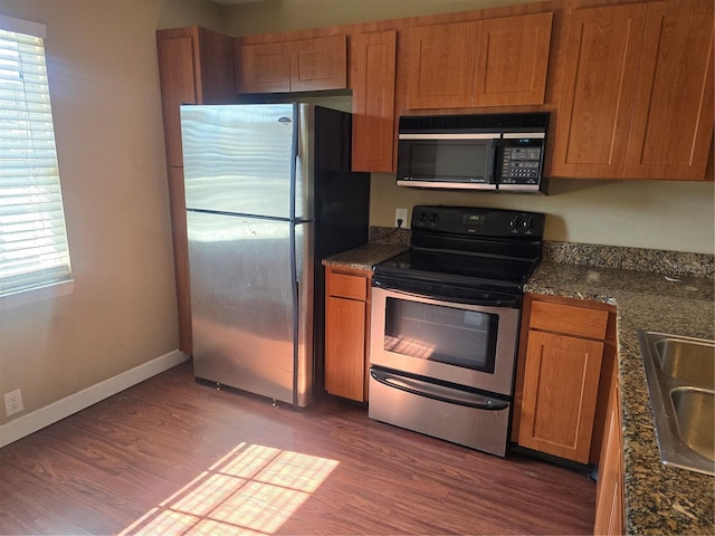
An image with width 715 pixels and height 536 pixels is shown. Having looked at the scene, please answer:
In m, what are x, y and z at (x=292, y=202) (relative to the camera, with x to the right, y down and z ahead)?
(-0.34, -0.34, 2.43)

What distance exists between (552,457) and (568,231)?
1.18 metres

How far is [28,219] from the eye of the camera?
91.7 inches

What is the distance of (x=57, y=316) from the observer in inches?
99.0

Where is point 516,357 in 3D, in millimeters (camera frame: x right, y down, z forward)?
(753, 426, 2211)

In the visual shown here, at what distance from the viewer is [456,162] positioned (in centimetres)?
240

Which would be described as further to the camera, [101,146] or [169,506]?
[101,146]

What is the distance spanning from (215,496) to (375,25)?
8.04ft

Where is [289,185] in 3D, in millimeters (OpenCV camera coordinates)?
(-350, -425, 2420)

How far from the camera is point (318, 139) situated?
7.95 feet

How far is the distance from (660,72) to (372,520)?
2238mm

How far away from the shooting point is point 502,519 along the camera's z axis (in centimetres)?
194

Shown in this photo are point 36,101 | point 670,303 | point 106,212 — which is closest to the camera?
point 670,303

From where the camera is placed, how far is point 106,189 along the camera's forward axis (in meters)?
2.69

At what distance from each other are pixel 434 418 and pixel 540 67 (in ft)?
5.85

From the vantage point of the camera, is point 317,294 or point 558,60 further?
point 317,294

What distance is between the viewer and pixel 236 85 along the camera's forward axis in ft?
9.73

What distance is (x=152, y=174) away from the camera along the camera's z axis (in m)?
2.96

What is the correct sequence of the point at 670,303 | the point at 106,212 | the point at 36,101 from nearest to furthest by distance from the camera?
the point at 670,303
the point at 36,101
the point at 106,212

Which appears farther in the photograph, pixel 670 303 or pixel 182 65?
pixel 182 65

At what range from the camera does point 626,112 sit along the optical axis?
6.75ft

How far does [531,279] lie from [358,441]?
1208 mm

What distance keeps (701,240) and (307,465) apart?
2.22 meters
